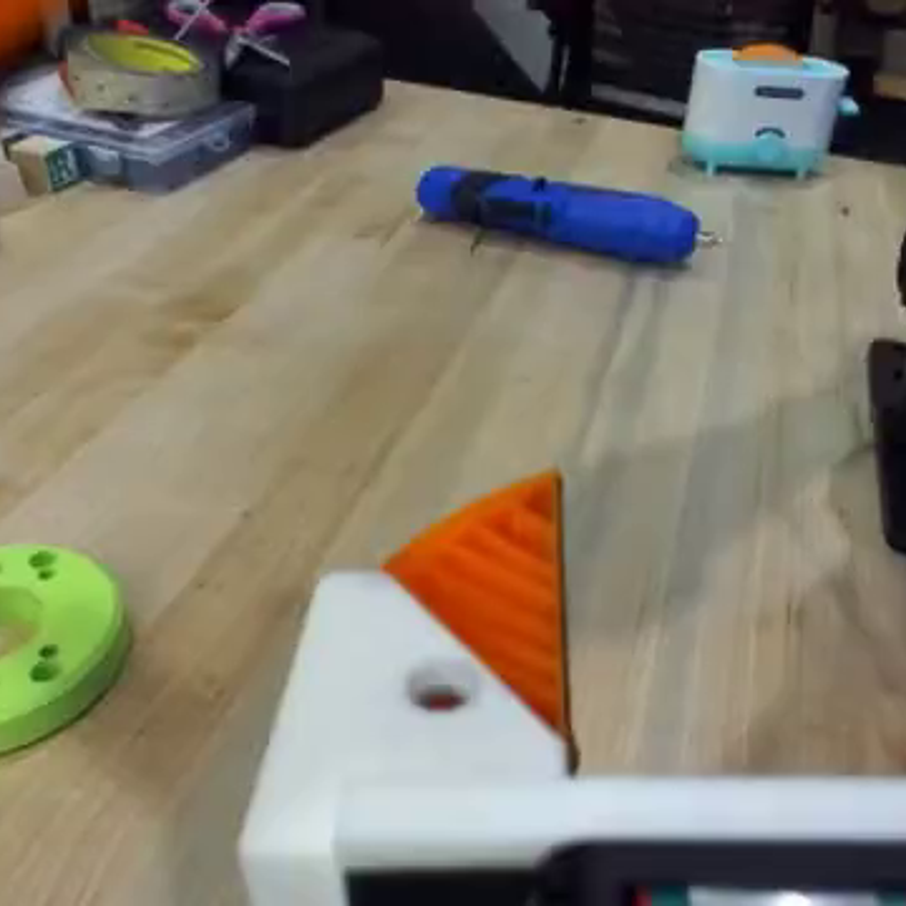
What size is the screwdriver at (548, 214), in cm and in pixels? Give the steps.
True size ~ 21.0 cm
Edges: (415, 194), (701, 237)
Apparent size = sqrt((701 - 415)**2 + (237 - 194)**2) = 289 px
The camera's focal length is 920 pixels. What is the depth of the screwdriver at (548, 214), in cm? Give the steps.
Distance = focal length * true size / apparent size = 920 * 21.0 / 289 = 66.9 cm
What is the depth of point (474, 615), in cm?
14.6
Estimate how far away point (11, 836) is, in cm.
28.2
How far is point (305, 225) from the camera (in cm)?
65.3
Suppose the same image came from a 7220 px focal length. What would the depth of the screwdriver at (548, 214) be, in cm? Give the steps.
Distance = focal length * true size / apparent size = 7220 * 21.0 / 289 = 524.6 cm
